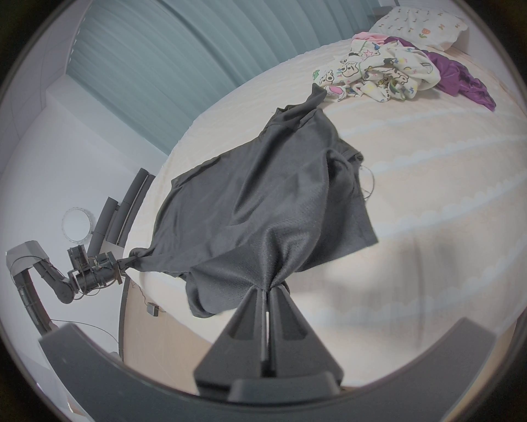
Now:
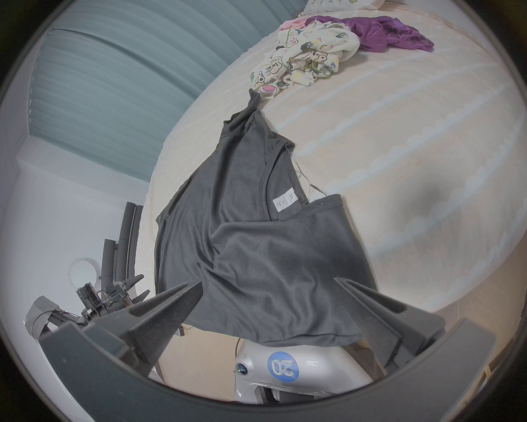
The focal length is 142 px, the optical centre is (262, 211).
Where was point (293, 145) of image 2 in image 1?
[362, 158]
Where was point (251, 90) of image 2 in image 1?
[316, 85]
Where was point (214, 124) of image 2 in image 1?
[257, 112]
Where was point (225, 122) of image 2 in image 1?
[278, 109]
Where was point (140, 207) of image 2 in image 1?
[152, 176]
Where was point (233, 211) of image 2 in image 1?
[268, 213]
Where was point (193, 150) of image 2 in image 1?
[226, 132]
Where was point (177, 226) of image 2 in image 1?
[187, 208]
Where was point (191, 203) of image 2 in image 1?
[212, 188]
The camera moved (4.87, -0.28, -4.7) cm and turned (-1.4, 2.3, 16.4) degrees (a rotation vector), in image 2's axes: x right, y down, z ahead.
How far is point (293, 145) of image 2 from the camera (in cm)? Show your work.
Match in image 1: (362, 158)
Lens distortion: too large to triangulate
Depth ≈ 20.0 cm
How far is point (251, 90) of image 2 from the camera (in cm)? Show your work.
Match in image 1: (316, 85)
Lens distortion: too large to triangulate
Depth ≈ 26.7 cm
